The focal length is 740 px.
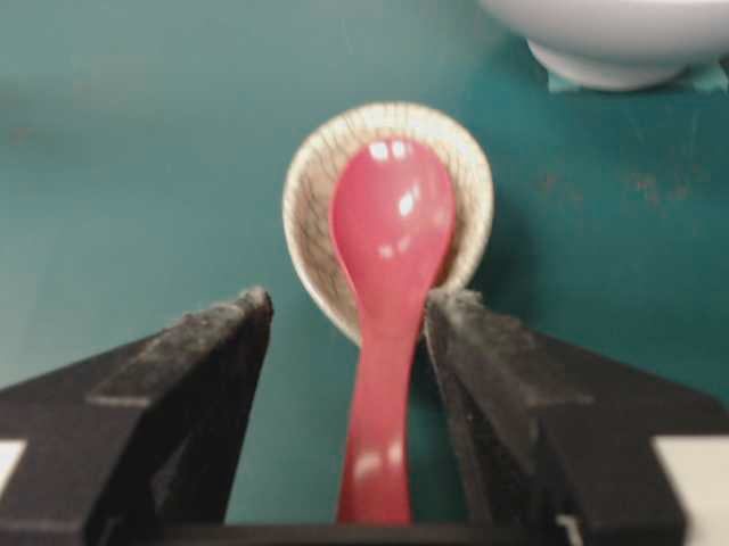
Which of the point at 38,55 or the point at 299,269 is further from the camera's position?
the point at 38,55

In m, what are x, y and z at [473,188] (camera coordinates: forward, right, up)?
(0.220, 0.034, 0.028)

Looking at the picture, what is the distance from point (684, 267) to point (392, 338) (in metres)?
0.106

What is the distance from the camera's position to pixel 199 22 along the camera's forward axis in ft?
1.095

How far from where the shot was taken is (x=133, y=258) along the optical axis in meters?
0.256

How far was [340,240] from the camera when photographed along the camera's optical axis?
0.221m

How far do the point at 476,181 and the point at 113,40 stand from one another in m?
0.200

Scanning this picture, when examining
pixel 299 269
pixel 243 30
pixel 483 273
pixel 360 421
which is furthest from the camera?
pixel 243 30

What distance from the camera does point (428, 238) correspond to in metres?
0.217

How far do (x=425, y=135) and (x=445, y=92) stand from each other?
0.067 m

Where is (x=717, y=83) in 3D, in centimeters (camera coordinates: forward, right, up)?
(28.2, 13.6, 7.6)

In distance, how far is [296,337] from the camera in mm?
232

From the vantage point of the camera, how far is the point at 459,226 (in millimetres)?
223

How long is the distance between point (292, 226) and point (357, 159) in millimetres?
37

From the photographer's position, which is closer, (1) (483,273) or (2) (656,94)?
(1) (483,273)

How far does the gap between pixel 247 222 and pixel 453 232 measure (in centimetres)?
8.0

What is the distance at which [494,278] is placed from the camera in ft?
0.781

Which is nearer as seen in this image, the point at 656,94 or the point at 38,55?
the point at 656,94

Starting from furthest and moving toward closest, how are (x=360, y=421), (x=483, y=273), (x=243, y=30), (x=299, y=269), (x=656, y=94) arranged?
(x=243, y=30) → (x=656, y=94) → (x=483, y=273) → (x=299, y=269) → (x=360, y=421)

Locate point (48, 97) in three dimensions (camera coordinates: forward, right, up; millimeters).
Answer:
(312, -132, 79)

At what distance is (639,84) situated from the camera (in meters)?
0.276

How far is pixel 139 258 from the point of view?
0.256 meters

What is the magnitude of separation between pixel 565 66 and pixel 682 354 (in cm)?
11.8
